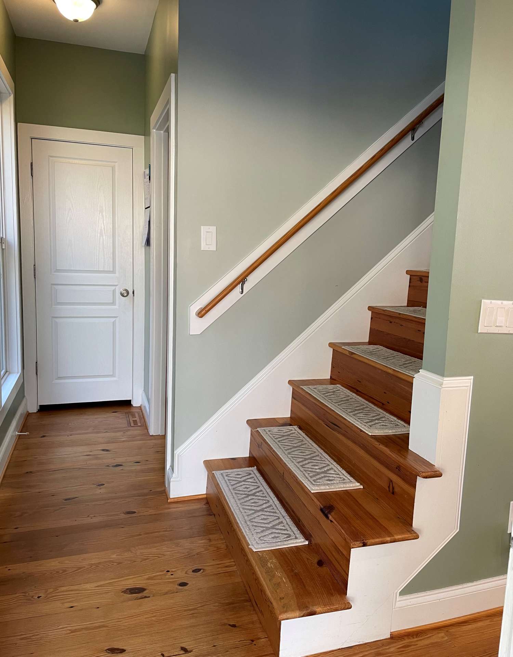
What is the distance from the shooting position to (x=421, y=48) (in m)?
2.54

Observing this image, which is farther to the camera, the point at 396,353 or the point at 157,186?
the point at 157,186

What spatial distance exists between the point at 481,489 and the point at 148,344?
8.46 ft

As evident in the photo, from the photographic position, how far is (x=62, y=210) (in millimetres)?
3619

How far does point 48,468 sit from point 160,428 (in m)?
0.80

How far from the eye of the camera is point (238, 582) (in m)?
1.85

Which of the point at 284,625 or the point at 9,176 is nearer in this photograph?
the point at 284,625

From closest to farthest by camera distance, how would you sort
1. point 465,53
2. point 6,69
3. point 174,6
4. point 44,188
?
point 465,53 < point 174,6 < point 6,69 < point 44,188

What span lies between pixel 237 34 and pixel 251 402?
70.6 inches

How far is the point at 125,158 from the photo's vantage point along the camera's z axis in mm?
3697

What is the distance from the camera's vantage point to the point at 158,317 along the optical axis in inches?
127

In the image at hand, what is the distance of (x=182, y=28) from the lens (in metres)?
2.15

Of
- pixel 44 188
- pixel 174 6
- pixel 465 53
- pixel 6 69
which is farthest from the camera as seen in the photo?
pixel 44 188

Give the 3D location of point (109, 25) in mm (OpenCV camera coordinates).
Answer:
(-979, -2020, 3199)

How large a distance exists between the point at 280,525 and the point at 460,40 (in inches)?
70.9

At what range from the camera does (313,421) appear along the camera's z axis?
2.30 m

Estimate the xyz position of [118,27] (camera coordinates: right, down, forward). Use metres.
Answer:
(-0.93, -2.03, 3.23)

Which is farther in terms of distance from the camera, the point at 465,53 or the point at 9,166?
the point at 9,166

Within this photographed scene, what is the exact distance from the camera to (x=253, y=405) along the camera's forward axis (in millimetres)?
2541

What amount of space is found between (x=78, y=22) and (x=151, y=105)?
68 cm

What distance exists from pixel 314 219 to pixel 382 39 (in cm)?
99

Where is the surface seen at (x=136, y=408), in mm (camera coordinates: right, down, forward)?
(-981, 652, 3908)

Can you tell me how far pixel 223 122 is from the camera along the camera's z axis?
228cm
